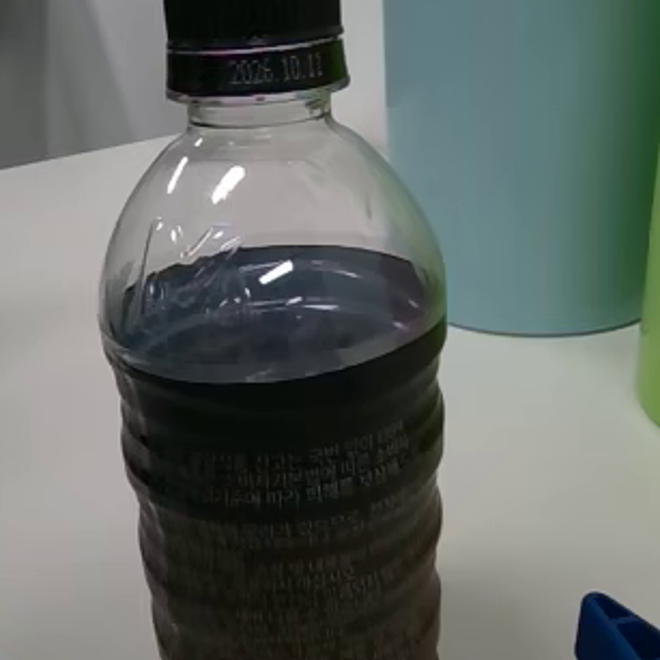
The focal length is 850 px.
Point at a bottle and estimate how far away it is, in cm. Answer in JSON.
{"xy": [282, 405], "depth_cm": 14.3}
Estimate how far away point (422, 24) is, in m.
0.374
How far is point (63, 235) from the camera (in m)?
0.627
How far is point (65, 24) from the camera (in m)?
1.386
